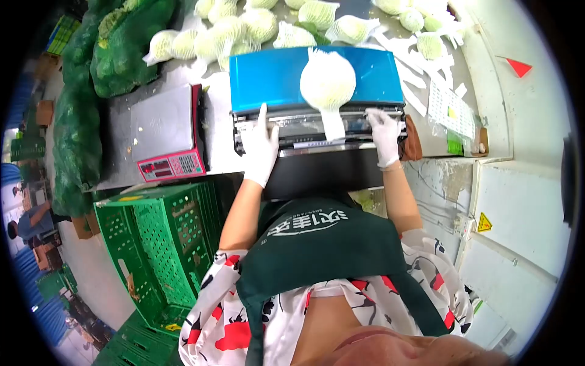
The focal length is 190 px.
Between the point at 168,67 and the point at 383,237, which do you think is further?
the point at 168,67

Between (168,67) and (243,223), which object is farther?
(168,67)

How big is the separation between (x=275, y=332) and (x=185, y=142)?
0.539 m

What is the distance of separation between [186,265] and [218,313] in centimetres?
30.5

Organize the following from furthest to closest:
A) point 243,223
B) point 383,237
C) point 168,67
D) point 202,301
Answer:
point 168,67
point 243,223
point 383,237
point 202,301

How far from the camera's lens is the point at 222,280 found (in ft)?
0.819

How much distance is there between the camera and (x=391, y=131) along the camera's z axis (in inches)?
14.47

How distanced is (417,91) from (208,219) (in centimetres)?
94.4

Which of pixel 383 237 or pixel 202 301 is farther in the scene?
pixel 383 237

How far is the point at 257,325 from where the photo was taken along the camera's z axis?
17.0 centimetres

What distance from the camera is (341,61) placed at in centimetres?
33.5

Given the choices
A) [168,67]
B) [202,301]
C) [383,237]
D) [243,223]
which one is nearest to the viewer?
[202,301]

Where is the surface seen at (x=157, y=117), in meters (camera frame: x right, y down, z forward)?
(-0.436, -0.213, 0.483)

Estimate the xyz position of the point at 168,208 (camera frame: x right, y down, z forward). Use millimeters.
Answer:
(-290, 64, 382)

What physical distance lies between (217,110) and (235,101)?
0.196 m

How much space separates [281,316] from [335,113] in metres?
0.401

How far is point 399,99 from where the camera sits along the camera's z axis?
16.98 inches

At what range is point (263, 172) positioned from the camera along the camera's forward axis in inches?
15.69

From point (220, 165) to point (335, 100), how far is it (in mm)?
454

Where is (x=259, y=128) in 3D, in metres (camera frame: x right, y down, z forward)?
(-0.066, -0.118, 0.405)

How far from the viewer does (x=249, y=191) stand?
1.297ft

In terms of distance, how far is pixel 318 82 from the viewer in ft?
1.097

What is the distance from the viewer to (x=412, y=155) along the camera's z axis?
592 mm
